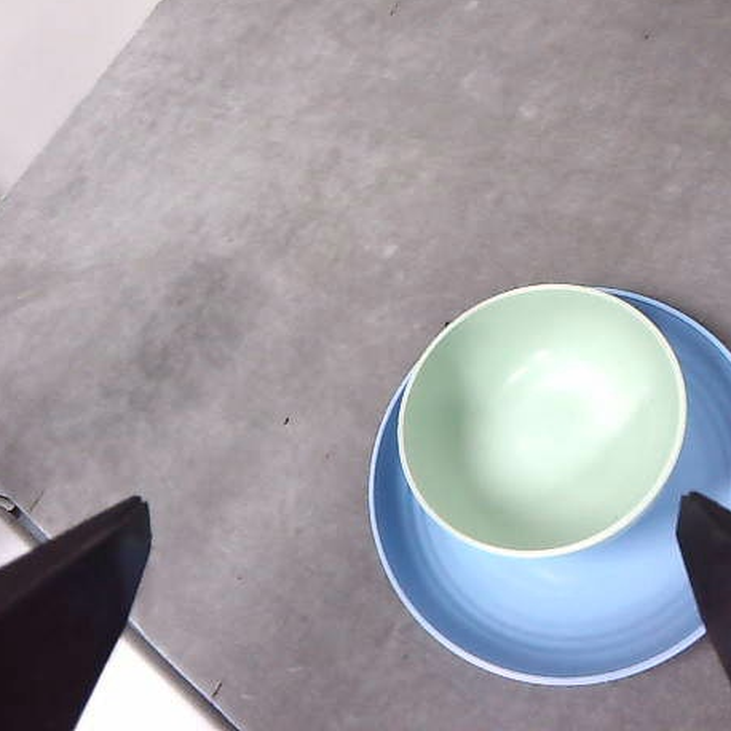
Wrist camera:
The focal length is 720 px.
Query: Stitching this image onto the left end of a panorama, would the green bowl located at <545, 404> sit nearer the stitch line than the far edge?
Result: yes
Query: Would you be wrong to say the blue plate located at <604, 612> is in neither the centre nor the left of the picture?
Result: no
